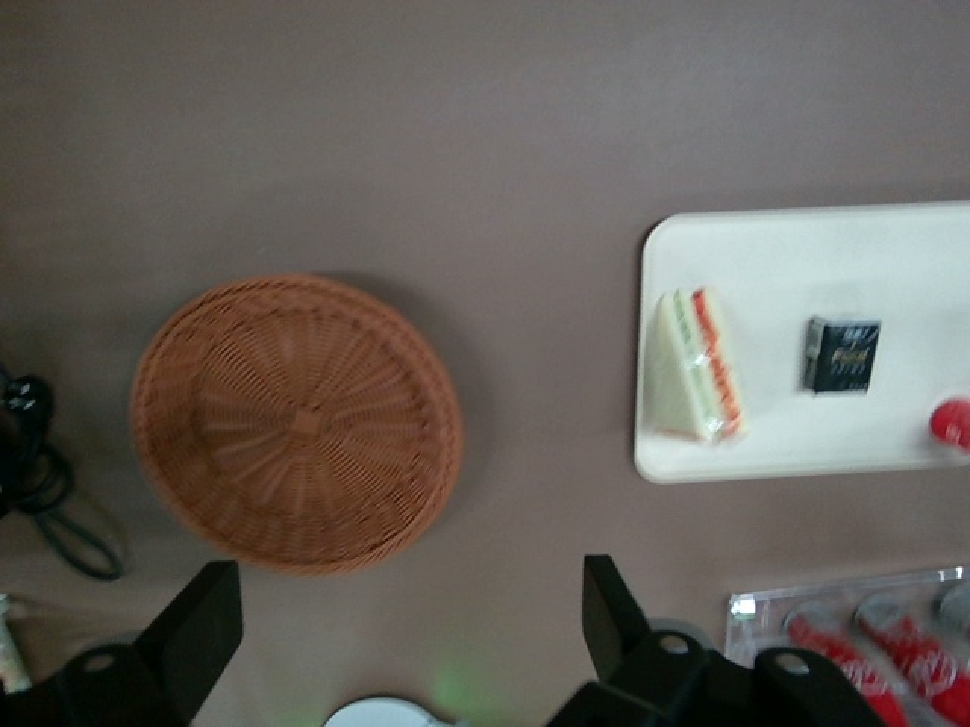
[request] If a crop mistakenly cut the basket at (297, 420) out of the photo, which half was removed, right or left?
[reply] Left
[request] Which would hide a smaller part of the camera image when carried close to the lens, the black box at (840, 347) or the basket at (297, 420)?
[reply] The black box
[request] At the same range, which of the black box at (840, 347) or the basket at (297, 420) would return more points to a depth camera?
[reply] The basket
